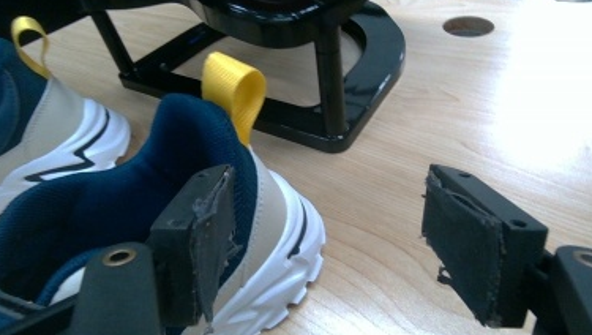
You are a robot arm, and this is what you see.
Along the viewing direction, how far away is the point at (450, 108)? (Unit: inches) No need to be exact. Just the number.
11
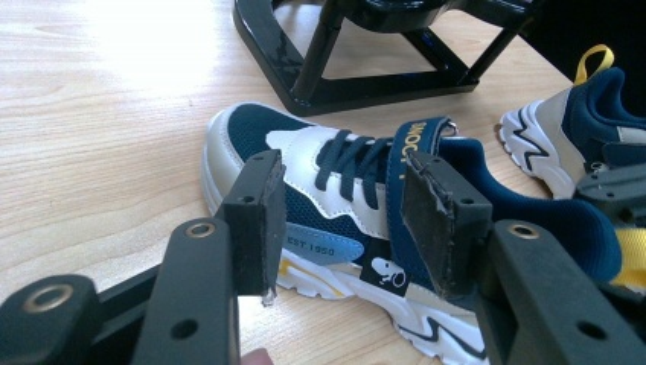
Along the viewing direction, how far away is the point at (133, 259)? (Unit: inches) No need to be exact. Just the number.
7
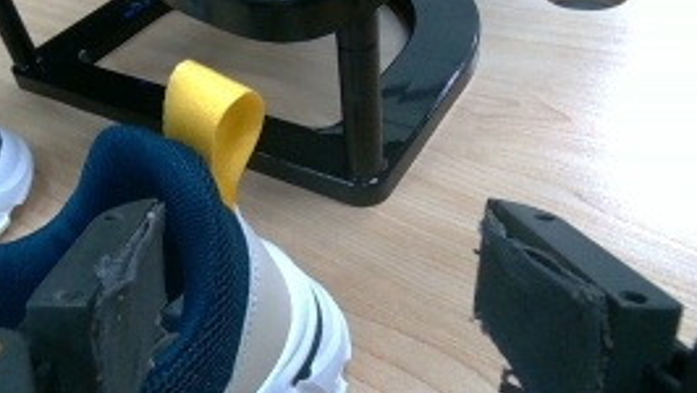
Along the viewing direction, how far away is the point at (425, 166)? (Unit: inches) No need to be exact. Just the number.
11
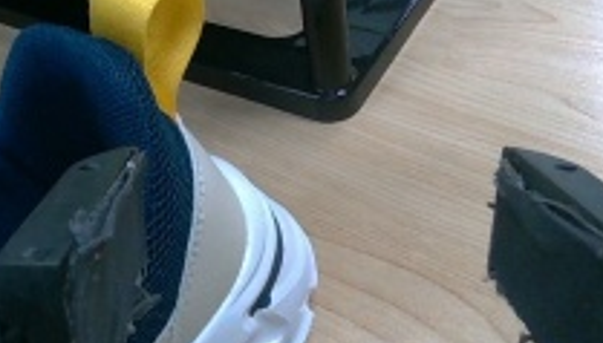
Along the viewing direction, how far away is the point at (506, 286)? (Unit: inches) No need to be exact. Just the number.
4
